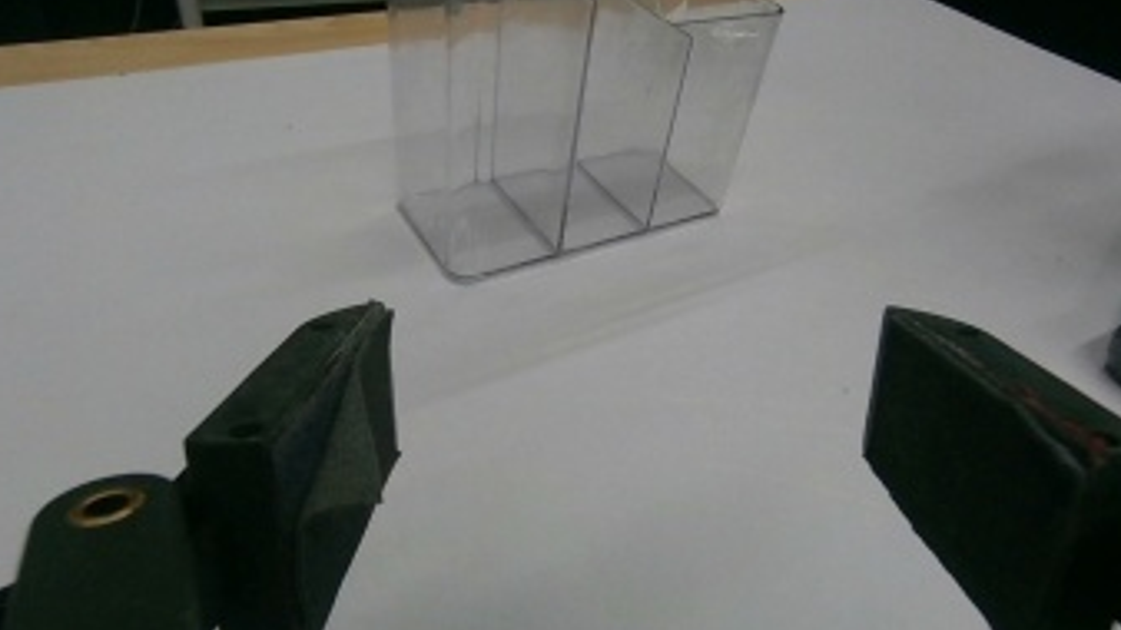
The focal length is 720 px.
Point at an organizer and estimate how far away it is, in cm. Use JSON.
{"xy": [582, 44], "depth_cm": 21.5}
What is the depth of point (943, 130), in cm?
40.9
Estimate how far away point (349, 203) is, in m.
0.285
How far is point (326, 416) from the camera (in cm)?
7.7
